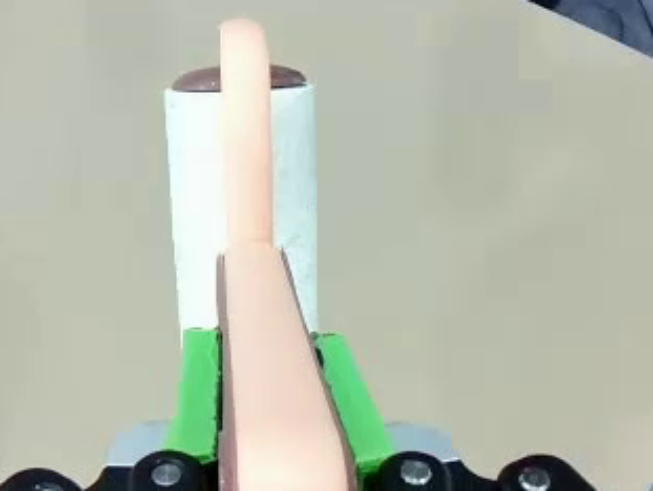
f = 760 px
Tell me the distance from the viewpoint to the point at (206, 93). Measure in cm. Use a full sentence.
From the viewpoint of this photo, the point at (206, 93) is 18.8 centimetres away.
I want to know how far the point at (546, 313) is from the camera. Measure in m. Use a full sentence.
The camera sees the point at (546, 313) at a depth of 0.503 metres.
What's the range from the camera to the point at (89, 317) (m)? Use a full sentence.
In this image, the depth of the point at (89, 317) is roughly 0.501 metres.
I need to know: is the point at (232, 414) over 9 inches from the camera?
No
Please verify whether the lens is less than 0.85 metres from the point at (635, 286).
Yes
